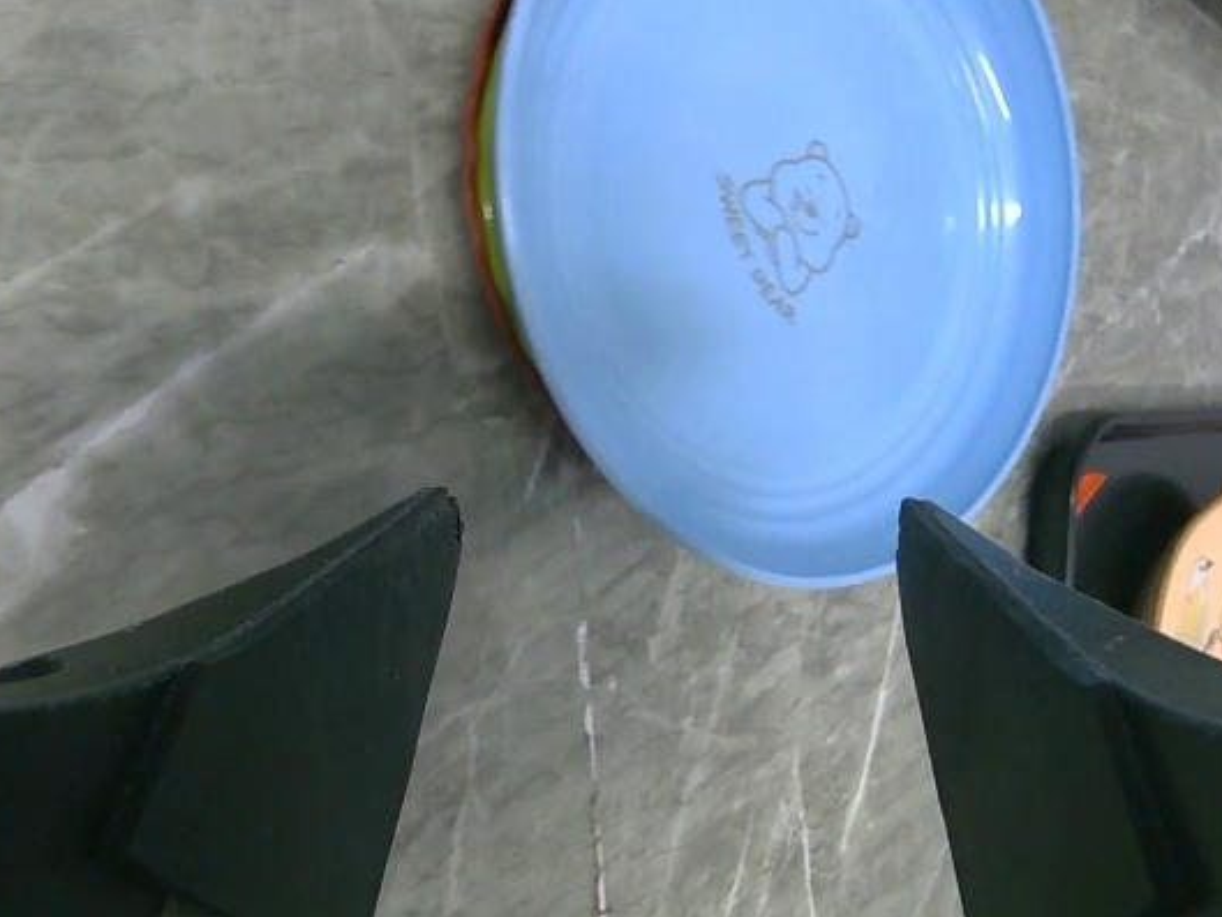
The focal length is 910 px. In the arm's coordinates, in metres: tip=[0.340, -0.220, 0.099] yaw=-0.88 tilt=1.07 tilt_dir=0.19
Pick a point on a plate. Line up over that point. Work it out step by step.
Plate: at (786, 142)
Going straight down, the gripper lands at: (451, 480)
Offset right in the picture ≈ 0.082 m
Offset up in the picture ≈ 0.089 m
Picture right, in the arm's axes = (cos(yaw), sin(yaw)) = (cos(-0.88), sin(-0.88)) = (0.637, -0.771)
Picture up, in the arm's axes = (-sin(yaw), cos(yaw)) = (0.771, 0.637)
Move = offset right · picture right + offset up · picture up = 0.082 · (0.637, -0.771) + 0.089 · (0.771, 0.637) = (0.121, -0.007) m
Target = tip + move = (0.340, -0.220) + (0.121, -0.007) = (0.461, -0.227) m
Length of the move = √(0.121² + (-0.007)²) = 0.121 m
Lined up to begin with (within 0.02 m)? 0.121 ≥ 0.02, so no
